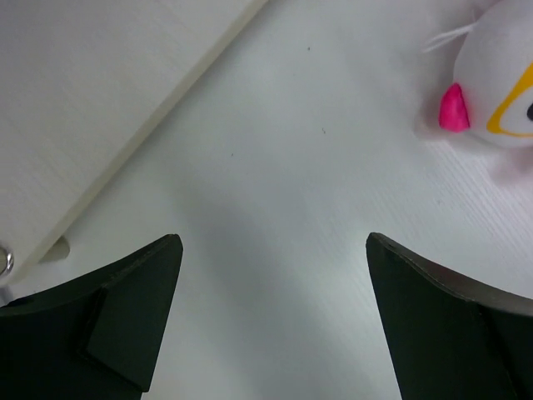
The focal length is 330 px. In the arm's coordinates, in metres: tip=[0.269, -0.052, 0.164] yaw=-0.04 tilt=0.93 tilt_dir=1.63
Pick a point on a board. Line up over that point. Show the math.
Board: at (95, 71)
Where the gripper would land: (298, 230)
Offset right in the image ≈ -0.150 m
Offset up in the image ≈ 0.126 m
Image right, in the arm's axes = (cos(yaw), sin(yaw)) = (cos(-0.04), sin(-0.04)) = (0.999, -0.040)
Image up, in the arm's axes = (-sin(yaw), cos(yaw)) = (0.040, 0.999)
Move = offset right × image right + offset up × image up = -0.150 × (0.999, -0.040) + 0.126 × (0.040, 0.999) = (-0.145, 0.132) m
Goal = tip + move = (0.269, -0.052) + (-0.145, 0.132) = (0.124, 0.080) m
Length of the move = √((-0.145)² + 0.132²) = 0.196 m
Already lined up (within 0.02 m)? 0.196 ≥ 0.02, so no
